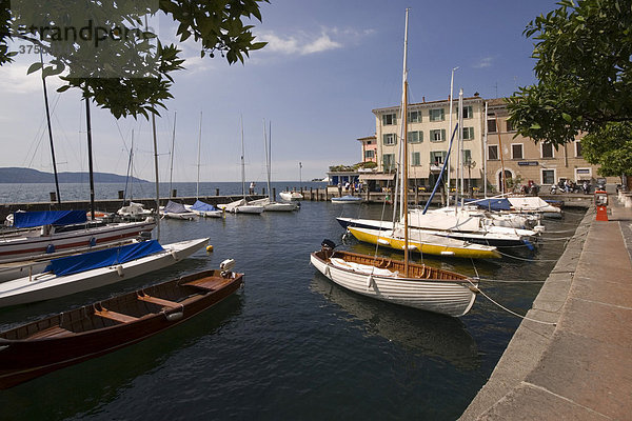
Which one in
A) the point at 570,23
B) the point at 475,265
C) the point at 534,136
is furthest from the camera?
the point at 475,265

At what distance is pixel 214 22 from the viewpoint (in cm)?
284

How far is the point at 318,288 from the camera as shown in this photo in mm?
14641

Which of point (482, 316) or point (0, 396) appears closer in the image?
point (0, 396)

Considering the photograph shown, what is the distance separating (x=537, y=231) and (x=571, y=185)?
94.4ft

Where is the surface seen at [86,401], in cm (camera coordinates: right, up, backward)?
(-529, -441, -751)

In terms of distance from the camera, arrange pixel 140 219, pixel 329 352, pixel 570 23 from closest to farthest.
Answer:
pixel 570 23 < pixel 329 352 < pixel 140 219

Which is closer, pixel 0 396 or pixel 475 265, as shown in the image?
pixel 0 396

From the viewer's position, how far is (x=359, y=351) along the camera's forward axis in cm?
935

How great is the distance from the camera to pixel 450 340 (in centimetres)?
973

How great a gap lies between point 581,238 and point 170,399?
19917 mm

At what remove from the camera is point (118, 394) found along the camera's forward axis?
305 inches

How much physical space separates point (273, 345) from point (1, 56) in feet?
28.8

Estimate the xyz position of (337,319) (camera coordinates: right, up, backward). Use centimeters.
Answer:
(76, -385, -1148)

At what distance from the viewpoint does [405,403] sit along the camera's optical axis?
7.13 meters

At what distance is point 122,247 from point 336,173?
2062 inches

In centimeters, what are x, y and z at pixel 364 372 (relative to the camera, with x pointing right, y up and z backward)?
(125, -414, -833)

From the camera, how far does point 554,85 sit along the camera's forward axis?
272 inches

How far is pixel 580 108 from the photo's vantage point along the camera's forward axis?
6.42 metres

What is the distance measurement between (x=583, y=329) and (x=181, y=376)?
29.3ft

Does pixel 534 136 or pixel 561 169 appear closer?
pixel 534 136

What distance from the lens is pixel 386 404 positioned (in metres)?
7.12

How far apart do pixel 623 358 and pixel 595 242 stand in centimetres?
1149
